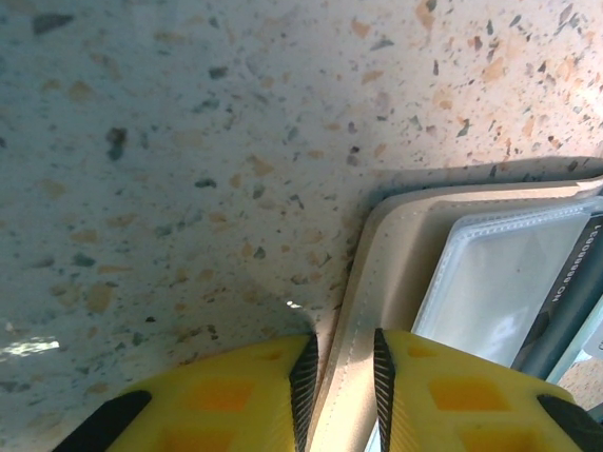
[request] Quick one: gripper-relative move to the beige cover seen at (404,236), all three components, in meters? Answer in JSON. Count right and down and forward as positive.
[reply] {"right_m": 0.012, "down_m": -0.030, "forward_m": 0.001}
